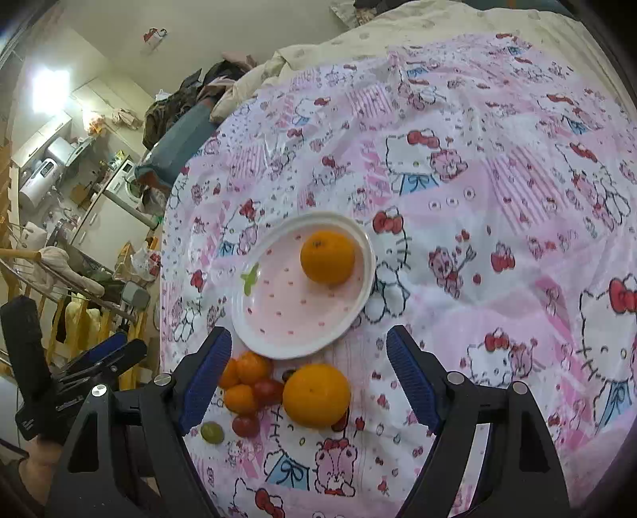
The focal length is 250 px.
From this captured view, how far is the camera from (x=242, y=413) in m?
0.238

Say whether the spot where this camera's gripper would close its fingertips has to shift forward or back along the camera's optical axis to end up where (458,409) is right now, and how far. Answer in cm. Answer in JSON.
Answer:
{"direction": "back", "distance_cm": 7.4}

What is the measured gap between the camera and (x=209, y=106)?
0.743 m

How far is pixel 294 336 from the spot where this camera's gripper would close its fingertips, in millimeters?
155

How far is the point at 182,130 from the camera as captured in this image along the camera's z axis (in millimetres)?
602

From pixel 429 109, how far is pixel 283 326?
0.405 metres

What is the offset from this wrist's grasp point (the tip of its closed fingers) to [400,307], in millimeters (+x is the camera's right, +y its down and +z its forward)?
(87, 3, 94)

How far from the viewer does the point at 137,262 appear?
1.701 meters

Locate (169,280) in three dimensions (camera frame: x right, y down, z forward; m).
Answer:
(-0.320, 0.034, 0.503)

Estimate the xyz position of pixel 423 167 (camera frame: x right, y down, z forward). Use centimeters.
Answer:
(15.1, -12.9, 28.1)

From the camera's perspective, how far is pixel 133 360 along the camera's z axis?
0.153 m

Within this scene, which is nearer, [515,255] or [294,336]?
[515,255]

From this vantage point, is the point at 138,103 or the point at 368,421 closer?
the point at 368,421

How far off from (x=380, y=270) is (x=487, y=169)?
18.1 centimetres

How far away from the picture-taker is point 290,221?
0.351m

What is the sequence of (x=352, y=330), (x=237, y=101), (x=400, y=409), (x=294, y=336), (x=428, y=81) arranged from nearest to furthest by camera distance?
(x=400, y=409)
(x=352, y=330)
(x=294, y=336)
(x=428, y=81)
(x=237, y=101)

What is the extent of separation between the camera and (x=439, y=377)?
0.071 m

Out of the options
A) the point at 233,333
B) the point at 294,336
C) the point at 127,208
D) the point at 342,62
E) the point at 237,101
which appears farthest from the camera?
the point at 127,208

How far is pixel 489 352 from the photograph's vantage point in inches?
6.21

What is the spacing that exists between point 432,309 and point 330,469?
182 millimetres

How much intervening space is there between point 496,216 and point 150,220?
3001mm

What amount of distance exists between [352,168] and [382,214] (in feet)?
0.385

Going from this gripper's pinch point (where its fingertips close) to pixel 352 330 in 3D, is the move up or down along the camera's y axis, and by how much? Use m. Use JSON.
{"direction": "down", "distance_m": 0.030}

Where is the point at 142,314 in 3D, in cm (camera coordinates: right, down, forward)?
(-106.4, 31.5, 129.0)

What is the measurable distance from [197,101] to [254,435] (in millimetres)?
1049

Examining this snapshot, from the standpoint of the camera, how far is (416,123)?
31.8 cm

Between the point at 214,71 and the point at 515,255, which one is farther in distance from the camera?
the point at 214,71
